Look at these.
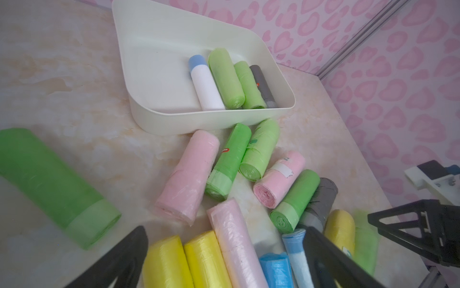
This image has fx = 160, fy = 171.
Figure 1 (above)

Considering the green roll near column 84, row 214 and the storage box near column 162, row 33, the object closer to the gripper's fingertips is the green roll.
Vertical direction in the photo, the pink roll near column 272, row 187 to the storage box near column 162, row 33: up.
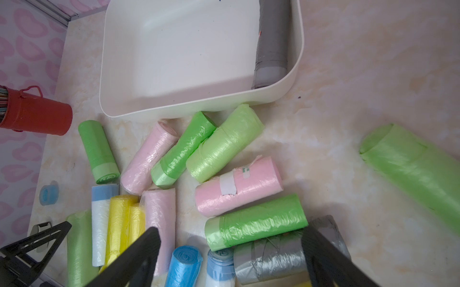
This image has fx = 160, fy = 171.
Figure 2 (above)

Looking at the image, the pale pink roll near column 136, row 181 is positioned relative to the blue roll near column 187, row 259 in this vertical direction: up.
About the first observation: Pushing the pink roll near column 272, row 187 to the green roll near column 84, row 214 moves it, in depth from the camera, closer
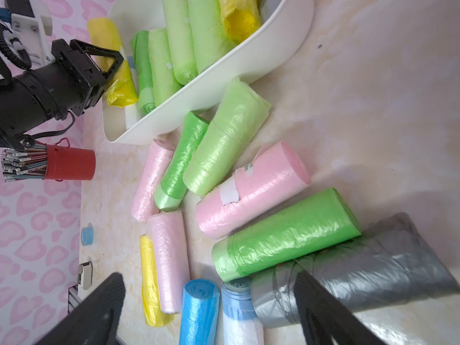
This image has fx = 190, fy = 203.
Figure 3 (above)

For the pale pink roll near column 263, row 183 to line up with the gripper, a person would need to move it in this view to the left.
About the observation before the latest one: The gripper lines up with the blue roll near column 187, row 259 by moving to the left.
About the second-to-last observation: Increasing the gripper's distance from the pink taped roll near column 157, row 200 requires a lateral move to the right.
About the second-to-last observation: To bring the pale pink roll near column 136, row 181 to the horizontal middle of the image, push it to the right.
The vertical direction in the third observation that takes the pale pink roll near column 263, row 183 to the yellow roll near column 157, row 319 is down.
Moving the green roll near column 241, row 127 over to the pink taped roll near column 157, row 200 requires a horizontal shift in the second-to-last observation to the left.
